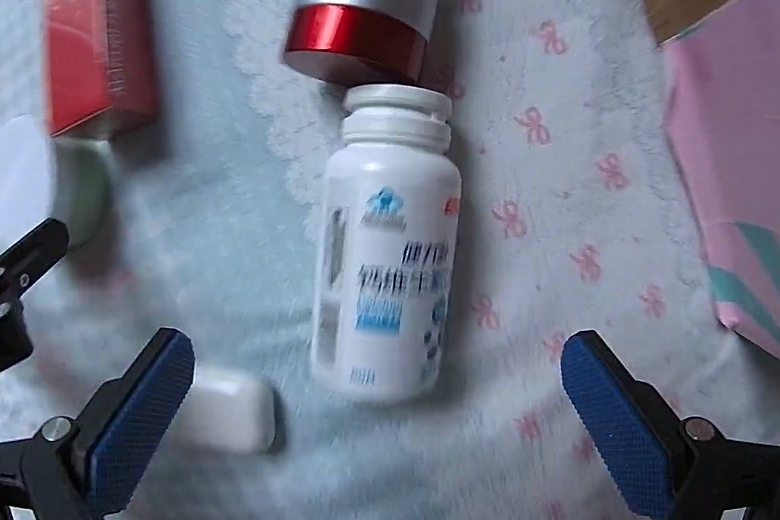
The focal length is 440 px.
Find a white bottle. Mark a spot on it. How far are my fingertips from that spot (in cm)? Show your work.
Where the fingertips would meet: pixel (378, 331), depth ≈ 12.9 cm
White bottle: pixel (391, 203), depth ≈ 13.8 cm
Ahead = object depth − fingertip depth = 13.8 − 12.9 = 0.9 cm
Right of the fingertips ≈ 0.4 cm
Down from the fingertips ≈ -3.9 cm
Total distance = √(ahead² + right² + down²) = √(0.9² + 0.4² + (-3.9)²) = 4.0 cm
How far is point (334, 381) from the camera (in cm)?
14.4
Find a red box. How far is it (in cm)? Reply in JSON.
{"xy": [98, 20], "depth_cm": 15.3}
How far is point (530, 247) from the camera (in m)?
0.17
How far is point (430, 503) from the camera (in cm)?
18.4
